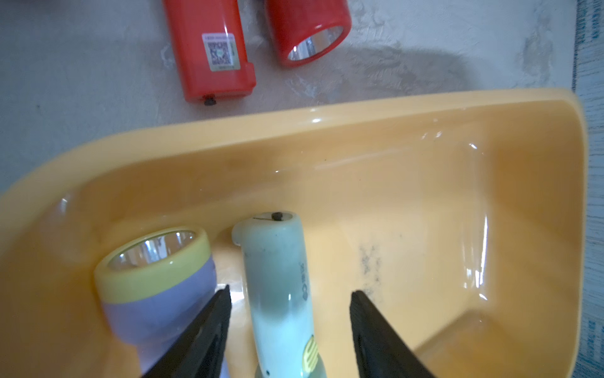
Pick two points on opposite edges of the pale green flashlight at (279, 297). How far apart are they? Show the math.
Real size: about 3.2 cm
Edges: (249, 302), (310, 293)
Size in pixels = sqrt((310 - 249)^2 + (302 - 293)^2) = 62 px
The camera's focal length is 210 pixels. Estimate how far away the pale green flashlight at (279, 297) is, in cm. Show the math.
Depth = focal length * real size / size in pixels = 210 * 3.2 / 62 = 10.8 cm
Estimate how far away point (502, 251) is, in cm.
22.4
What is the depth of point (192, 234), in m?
0.108
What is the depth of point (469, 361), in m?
0.208
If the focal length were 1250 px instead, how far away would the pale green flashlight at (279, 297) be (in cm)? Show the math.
Depth = focal length * real size / size in pixels = 1250 * 3.2 / 62 = 64.5 cm
